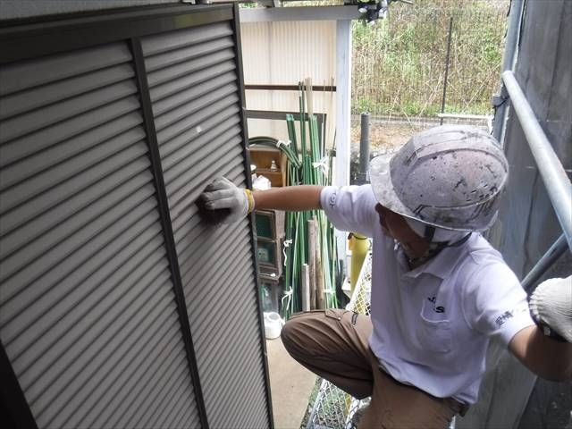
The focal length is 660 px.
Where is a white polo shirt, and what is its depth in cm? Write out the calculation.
Position in the image: (432, 303)
Edges: (332, 187), (483, 371)
Apparent span = sqrt((483 - 332)**2 + (371 - 187)**2) = 238 px
Actual span ~ 55.1 cm
Depth = focal length * actual span / apparent span = 660 * 55.1 / 238 = 152.8 cm
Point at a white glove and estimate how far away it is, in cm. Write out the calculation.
Position in the image: (553, 307)
Edges: (550, 279), (564, 339)
Apparent span = sqrt((564 - 550)**2 + (339 - 279)**2) = 62 px
Actual span ~ 10.5 cm
Depth = focal length * actual span / apparent span = 660 * 10.5 / 62 = 111.8 cm
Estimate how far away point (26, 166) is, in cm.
110.9
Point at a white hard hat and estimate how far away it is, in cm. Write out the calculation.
Position in the image: (444, 177)
Edges: (371, 180), (507, 175)
Apparent span = sqrt((507 - 371)**2 + (180 - 175)**2) = 136 px
Actual span ~ 28.2 cm
Depth = focal length * actual span / apparent span = 660 * 28.2 / 136 = 136.9 cm
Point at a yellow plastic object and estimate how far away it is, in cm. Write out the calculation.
Position in the image: (357, 256)
Edges: (352, 292), (359, 234)
Apparent span = sqrt((359 - 352)**2 + (292 - 234)**2) = 58 px
Actual span ~ 29.8 cm
Depth = focal length * actual span / apparent span = 660 * 29.8 / 58 = 339.1 cm
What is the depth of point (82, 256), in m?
1.242
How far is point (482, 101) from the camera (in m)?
4.739
